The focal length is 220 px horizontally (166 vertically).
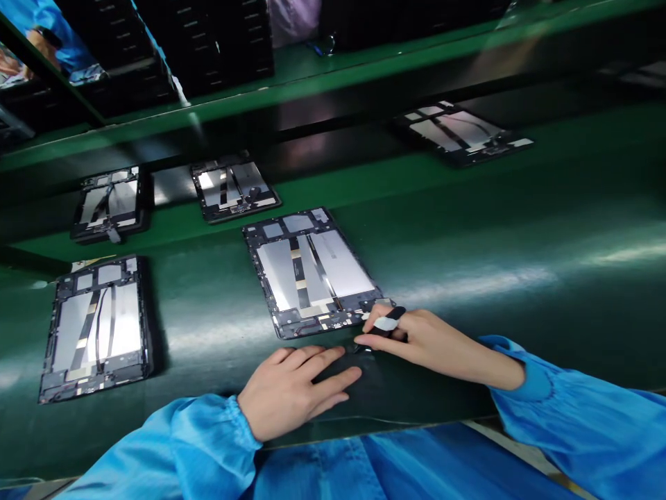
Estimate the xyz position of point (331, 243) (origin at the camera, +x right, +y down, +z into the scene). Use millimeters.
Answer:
(-3, -13, 359)

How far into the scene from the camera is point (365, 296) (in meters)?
0.317

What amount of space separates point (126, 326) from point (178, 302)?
0.081 metres

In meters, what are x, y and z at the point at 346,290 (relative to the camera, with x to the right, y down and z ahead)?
(0.016, 0.072, 0.316)

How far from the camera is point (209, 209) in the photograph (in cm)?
39.2

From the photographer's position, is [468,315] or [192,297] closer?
[192,297]

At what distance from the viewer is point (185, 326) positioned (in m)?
0.284

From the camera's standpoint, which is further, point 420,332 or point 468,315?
point 468,315

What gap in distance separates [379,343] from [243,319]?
0.593ft

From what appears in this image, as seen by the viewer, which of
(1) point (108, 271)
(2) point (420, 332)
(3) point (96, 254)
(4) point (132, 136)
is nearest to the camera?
(2) point (420, 332)

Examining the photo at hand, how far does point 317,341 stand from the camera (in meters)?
0.302

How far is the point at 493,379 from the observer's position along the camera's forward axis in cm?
25.4

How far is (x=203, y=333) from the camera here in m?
0.283

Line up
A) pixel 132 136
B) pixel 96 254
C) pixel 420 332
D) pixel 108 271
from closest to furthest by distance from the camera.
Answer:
pixel 420 332
pixel 108 271
pixel 96 254
pixel 132 136

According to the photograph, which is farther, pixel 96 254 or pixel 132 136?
pixel 132 136

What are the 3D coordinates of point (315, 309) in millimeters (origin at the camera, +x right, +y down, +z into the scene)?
(-24, 105, 301)

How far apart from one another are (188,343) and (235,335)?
0.073 metres

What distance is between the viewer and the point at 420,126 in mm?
557

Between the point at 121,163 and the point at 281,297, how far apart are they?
0.810 meters

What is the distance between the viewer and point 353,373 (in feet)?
0.922

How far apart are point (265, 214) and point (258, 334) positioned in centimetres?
27.6

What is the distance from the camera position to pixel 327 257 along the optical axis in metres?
0.344

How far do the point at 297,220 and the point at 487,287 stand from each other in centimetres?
29.1
